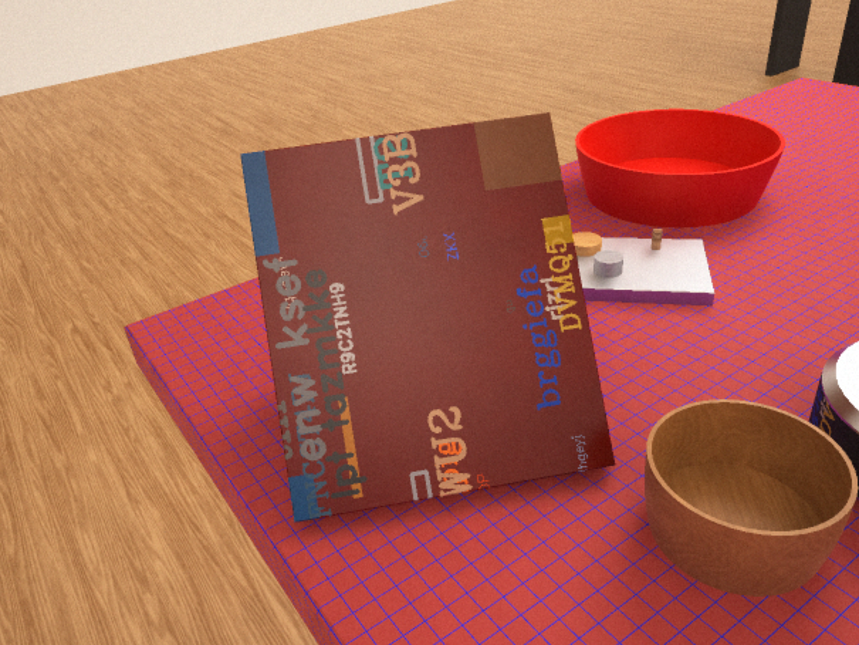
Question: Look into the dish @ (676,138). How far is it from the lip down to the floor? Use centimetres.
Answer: 3.4

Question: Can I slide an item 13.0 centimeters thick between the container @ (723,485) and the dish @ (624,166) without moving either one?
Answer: Yes.

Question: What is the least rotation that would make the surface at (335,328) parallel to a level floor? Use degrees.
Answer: 53

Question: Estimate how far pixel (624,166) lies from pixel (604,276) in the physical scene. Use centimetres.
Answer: 17.9

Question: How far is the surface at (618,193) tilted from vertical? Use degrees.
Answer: 14

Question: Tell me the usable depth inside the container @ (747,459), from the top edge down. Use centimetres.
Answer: 2.9

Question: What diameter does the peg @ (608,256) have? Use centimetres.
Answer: 1.6

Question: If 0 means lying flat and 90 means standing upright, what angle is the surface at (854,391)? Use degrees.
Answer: 1

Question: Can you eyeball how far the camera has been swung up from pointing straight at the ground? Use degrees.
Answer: 58

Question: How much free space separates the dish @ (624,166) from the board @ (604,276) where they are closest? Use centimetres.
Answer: 3.0

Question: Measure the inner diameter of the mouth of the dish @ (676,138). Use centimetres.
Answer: 12.9

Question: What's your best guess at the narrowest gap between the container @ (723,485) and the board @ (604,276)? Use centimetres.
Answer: 12.4

